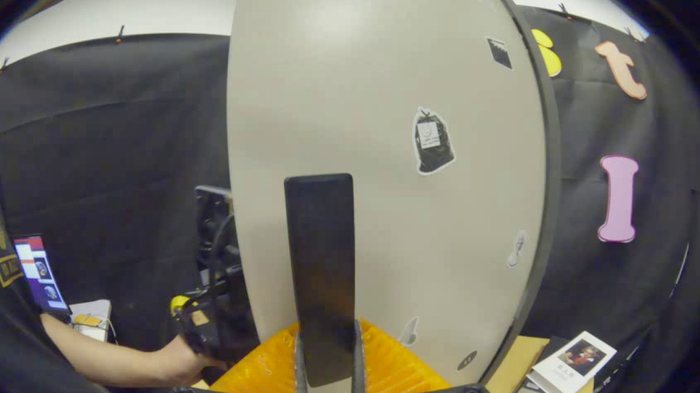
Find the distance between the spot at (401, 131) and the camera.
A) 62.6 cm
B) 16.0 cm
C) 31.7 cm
B
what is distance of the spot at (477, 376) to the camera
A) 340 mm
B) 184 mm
A
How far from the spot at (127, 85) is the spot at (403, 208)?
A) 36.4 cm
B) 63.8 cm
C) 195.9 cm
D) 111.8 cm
D
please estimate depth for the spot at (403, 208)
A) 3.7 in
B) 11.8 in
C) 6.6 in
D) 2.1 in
C
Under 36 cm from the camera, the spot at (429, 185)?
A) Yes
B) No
A
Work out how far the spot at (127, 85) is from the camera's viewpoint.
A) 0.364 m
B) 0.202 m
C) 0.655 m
C
